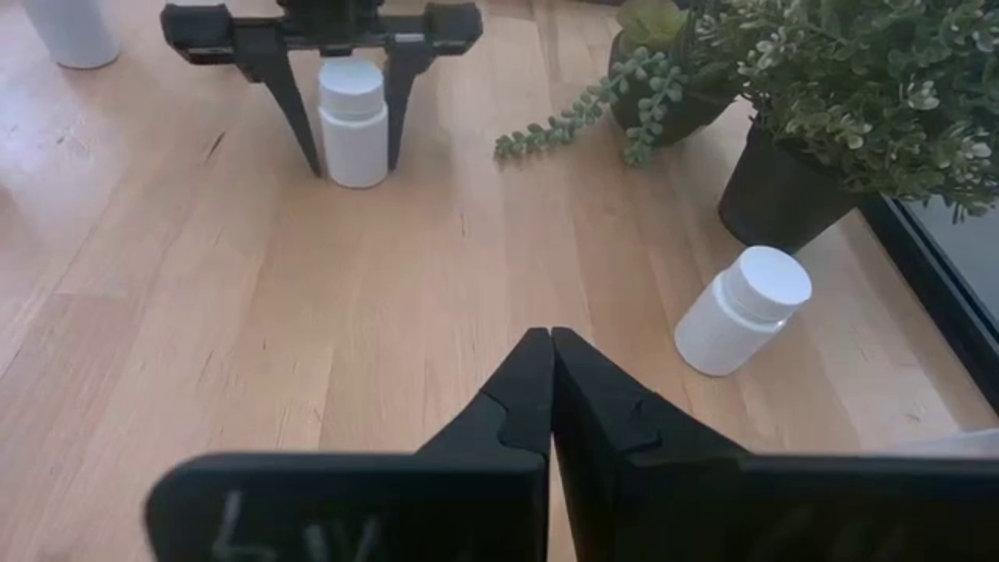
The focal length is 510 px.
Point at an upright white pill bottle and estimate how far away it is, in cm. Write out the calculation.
Pixel: (355, 122)
Endpoints: (353, 56), (353, 188)
Apparent size = 188 - 56 = 132 px
Physical size ≈ 7.8 cm
Depth = focal length × physical size / apparent size = 510 × 7.8 / 132 = 30.1 cm
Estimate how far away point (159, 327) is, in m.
0.252
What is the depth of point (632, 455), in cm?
6.0
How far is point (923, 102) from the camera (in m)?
0.211
